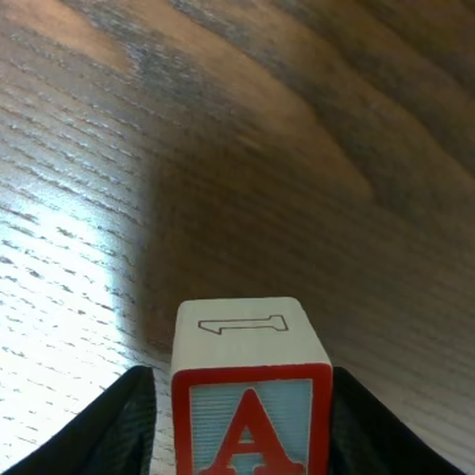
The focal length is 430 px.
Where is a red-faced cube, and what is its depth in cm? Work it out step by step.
Position in the image: (252, 375)
Edge pixels: (172, 386), (331, 386)
Size in the image = 331 - 172 = 159 px
True size ≈ 2.9 cm
Depth = focal length × true size / size in the image = 430 × 2.9 / 159 = 7.8 cm
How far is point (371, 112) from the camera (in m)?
0.097
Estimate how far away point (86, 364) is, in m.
0.108
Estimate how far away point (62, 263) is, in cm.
10.0
